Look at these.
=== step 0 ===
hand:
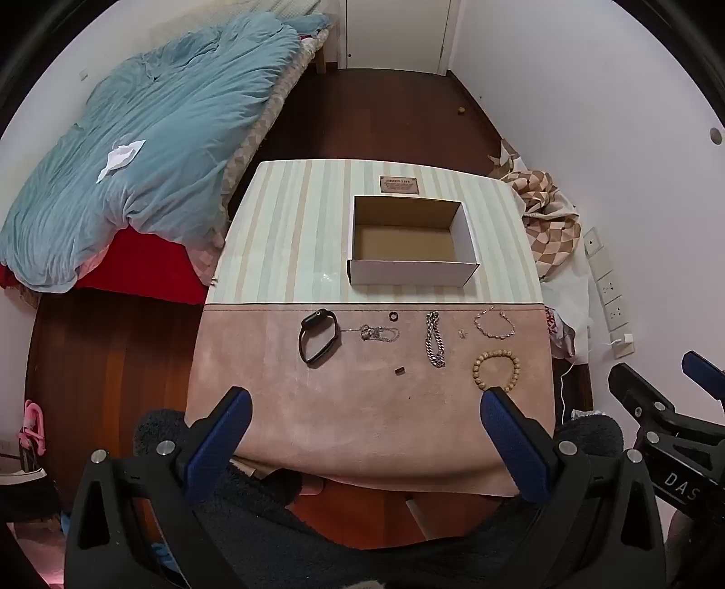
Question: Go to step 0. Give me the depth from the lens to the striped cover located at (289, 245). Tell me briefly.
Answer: It's about 44.4 centimetres away.

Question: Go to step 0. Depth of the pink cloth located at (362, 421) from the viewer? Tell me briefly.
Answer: Roughly 34.3 centimetres from the viewpoint.

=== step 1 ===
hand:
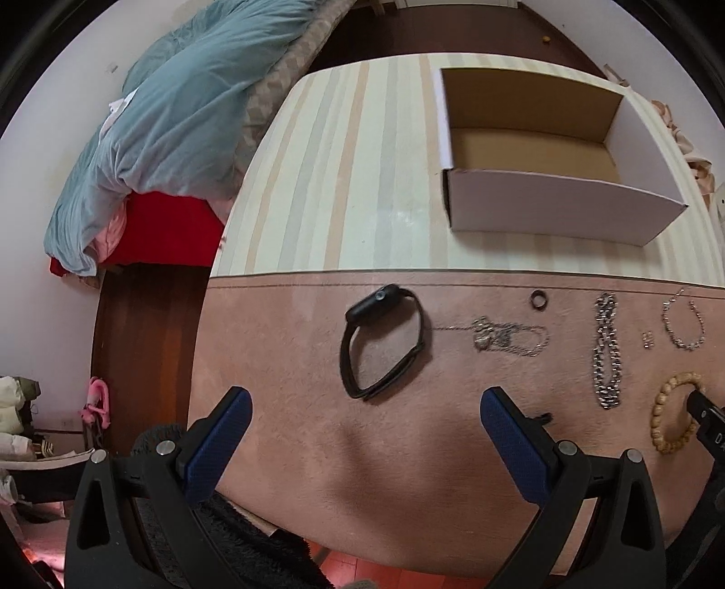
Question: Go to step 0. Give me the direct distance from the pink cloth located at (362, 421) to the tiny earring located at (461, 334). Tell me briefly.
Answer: 18.9 centimetres

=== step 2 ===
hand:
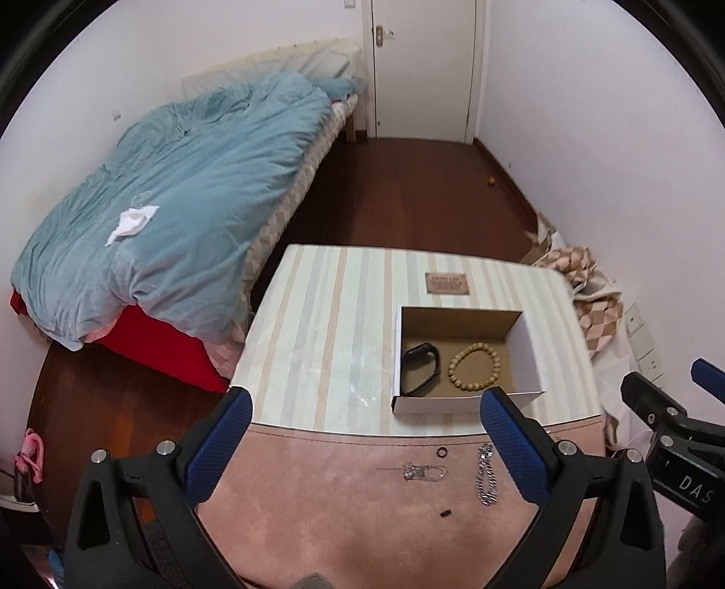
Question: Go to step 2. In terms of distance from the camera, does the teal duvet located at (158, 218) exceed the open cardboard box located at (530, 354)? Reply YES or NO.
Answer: YES

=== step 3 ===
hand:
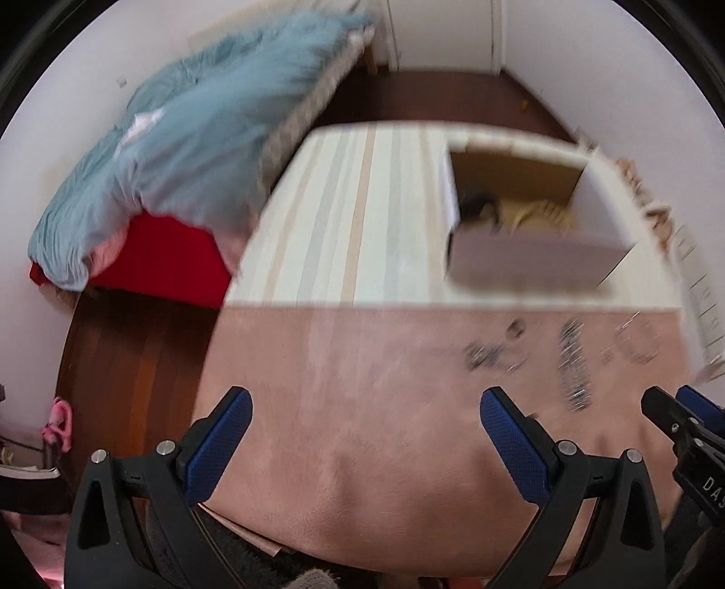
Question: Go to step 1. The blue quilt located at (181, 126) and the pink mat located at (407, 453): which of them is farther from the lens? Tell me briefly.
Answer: Farther: the blue quilt

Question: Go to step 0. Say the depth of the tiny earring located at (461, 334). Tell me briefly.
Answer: Roughly 39.3 centimetres.

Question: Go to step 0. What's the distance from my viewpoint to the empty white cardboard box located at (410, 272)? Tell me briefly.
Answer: The depth is 38.1 centimetres.

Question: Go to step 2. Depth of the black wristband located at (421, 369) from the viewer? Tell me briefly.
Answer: 36.8 centimetres.

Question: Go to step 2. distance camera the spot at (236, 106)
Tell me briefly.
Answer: The depth is 123.5 centimetres.

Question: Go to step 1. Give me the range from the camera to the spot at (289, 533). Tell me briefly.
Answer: I'd say 17.9 centimetres.

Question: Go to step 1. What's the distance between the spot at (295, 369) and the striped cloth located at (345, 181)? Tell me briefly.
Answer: About 16.7 centimetres.

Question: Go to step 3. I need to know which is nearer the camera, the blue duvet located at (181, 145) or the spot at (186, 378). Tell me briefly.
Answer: The blue duvet located at (181, 145) is nearer.

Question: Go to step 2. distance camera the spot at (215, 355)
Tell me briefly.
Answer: It's about 48.3 centimetres away.

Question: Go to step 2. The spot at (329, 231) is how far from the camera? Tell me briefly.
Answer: About 127.5 centimetres.

